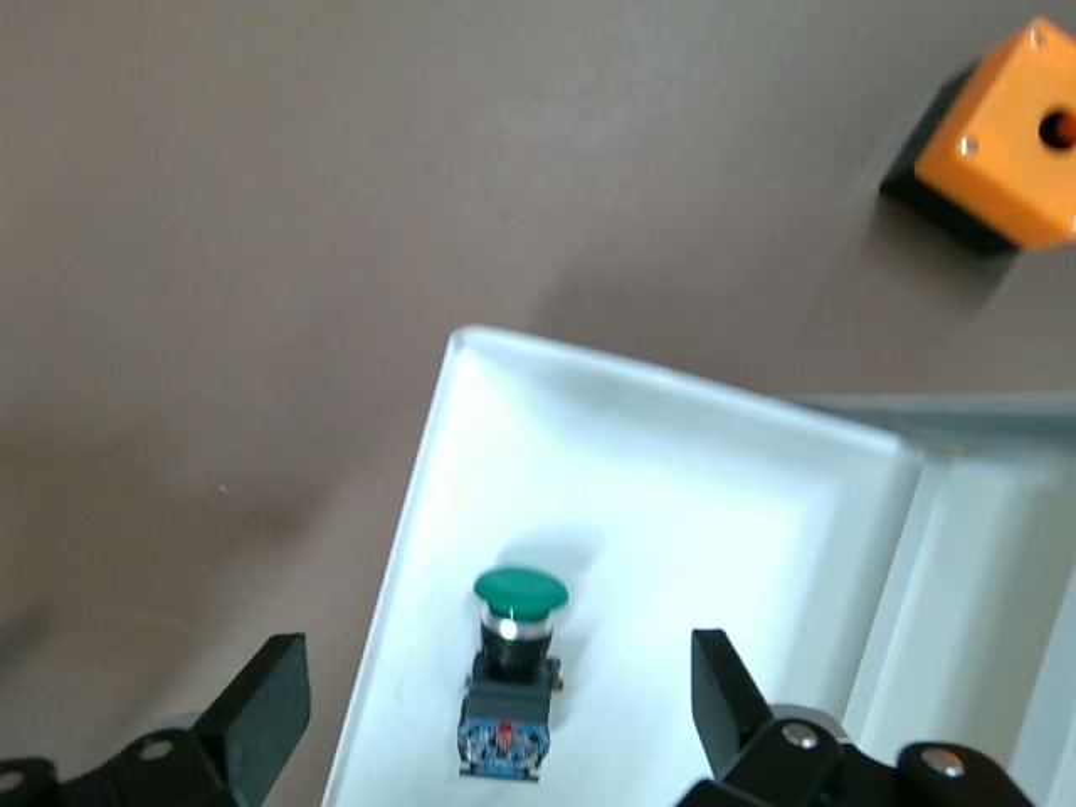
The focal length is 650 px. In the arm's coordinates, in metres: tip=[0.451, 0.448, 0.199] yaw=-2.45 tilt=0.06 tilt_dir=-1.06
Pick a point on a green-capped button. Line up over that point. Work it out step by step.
Green-capped button: at (516, 592)
Where the gripper would land: (511, 526)
Offset right in the picture ≈ 0.002 m
Offset up in the picture ≈ -0.019 m
Picture right, in the arm's axes = (cos(yaw), sin(yaw)) = (cos(-2.45), sin(-2.45)) = (-0.770, -0.638)
Picture up, in the arm's axes = (-sin(yaw), cos(yaw)) = (0.638, -0.770)
Move = offset right * picture right + offset up * picture up = 0.002 * (-0.770, -0.638) + (-0.019) * (0.638, -0.770) = (-0.014, 0.013) m
Goal = tip + move = (0.451, 0.448) + (-0.014, 0.013) = (0.437, 0.461) m
Length of the move = sqrt((-0.014)^2 + 0.013^2) = 0.019 m
Already lined up (within 0.02 m)? 0.019 < 0.02, so yes
